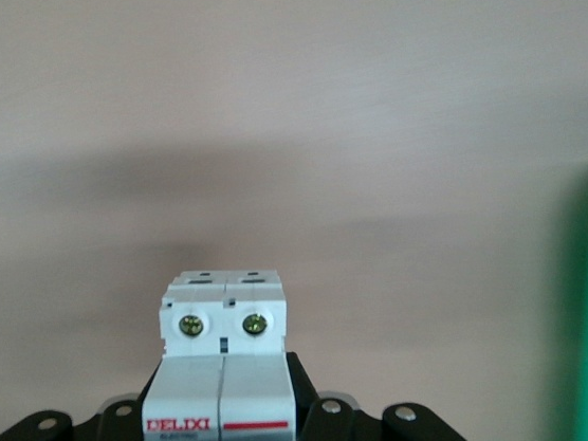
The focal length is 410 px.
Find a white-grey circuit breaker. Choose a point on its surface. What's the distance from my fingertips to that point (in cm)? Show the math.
Where the fingertips would meet: at (231, 371), depth ≈ 16.4 cm
White-grey circuit breaker: at (219, 405), depth ≈ 10.2 cm
Forward = object depth - fingertip depth = 10.2 - 16.4 = -6.2 cm
Right of the fingertips ≈ 0.1 cm
Down from the fingertips ≈ -1.4 cm
Distance = √(forward² + right² + down²) = √((-6.2)² + 0.1² + (-1.4)²) = 6.4 cm
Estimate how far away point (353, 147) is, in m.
0.226
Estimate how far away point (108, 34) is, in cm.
21.6
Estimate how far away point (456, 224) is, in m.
0.234
